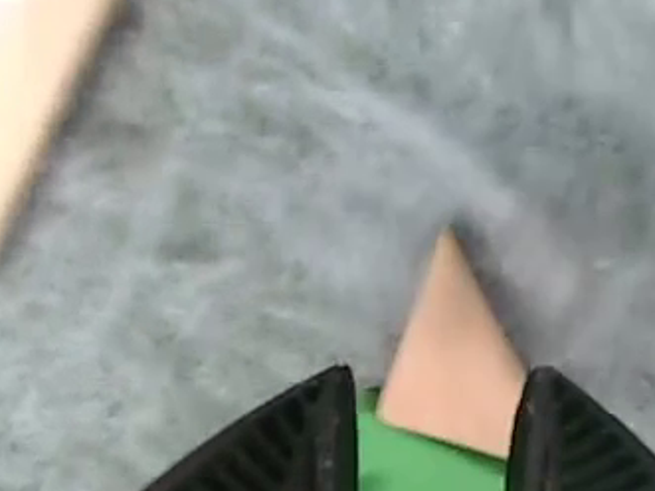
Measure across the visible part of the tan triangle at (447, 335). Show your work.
Actual span ≈ 2.1 cm
Edges: (406, 322), (522, 361)
Apparent span = √((522 − 406)² + (361 − 322)²) = 122 px
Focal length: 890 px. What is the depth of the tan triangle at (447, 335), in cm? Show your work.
Distance from the camera = focal length × actual span ÷ apparent span = 890 × 2.1 ÷ 122 = 15.3 cm
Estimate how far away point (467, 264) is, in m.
0.15
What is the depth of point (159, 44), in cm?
13.4
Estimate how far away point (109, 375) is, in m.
0.16
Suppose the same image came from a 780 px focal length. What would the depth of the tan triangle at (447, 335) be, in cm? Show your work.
Distance from the camera = focal length × actual span ÷ apparent span = 780 × 2.1 ÷ 122 = 13.4 cm
